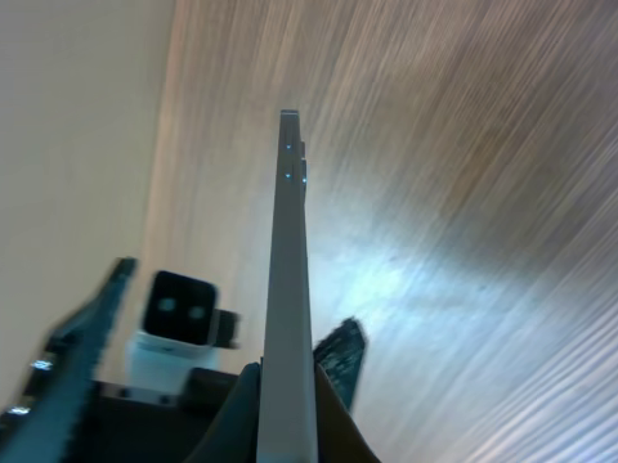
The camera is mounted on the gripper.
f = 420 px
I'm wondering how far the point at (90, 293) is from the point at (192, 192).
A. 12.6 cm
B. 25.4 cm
B. 25.4 cm
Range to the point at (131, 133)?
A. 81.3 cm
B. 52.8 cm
B. 52.8 cm
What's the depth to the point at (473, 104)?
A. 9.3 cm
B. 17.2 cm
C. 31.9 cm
C. 31.9 cm
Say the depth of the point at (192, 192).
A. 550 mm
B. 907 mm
A. 550 mm
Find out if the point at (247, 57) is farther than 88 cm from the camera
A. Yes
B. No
B. No
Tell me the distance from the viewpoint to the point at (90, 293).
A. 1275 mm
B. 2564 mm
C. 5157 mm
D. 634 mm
D. 634 mm
